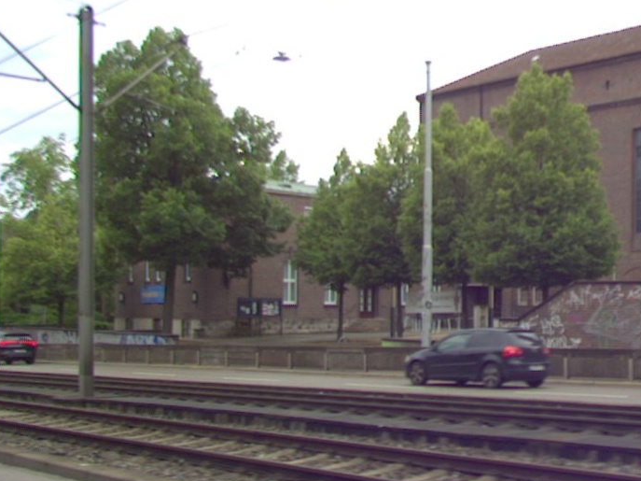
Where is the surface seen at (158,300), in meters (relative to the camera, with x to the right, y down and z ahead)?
(-9.38, 3.55, 59.24)

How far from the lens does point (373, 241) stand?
4437 cm

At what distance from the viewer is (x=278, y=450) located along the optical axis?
37.8 feet

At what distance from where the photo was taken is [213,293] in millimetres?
55239

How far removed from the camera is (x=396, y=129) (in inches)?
1850

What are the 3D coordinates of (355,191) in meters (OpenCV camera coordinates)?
(1.75, -2.19, 44.31)

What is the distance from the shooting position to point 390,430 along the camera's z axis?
1364 centimetres

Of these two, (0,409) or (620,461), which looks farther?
(0,409)

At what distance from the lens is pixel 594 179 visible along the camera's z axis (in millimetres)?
38607

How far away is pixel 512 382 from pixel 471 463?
1124 cm

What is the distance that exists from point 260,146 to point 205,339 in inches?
430

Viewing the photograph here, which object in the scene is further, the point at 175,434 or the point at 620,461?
the point at 175,434

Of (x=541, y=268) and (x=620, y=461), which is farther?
(x=541, y=268)

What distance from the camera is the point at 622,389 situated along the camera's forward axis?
2252 centimetres

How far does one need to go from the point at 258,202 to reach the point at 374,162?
6018 mm

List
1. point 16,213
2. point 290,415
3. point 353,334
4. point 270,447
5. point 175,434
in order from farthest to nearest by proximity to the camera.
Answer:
point 16,213
point 353,334
point 290,415
point 175,434
point 270,447

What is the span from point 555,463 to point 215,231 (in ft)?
131

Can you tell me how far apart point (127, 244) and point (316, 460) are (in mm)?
38890

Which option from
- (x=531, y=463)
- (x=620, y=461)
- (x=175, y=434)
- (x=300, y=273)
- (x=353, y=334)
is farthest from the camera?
(x=353, y=334)

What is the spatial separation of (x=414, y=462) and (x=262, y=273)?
4654 cm

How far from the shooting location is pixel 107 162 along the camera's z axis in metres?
48.4

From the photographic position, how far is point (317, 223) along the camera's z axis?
161 feet

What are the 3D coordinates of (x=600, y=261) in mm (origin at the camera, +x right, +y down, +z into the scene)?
(11292, 786, 36645)
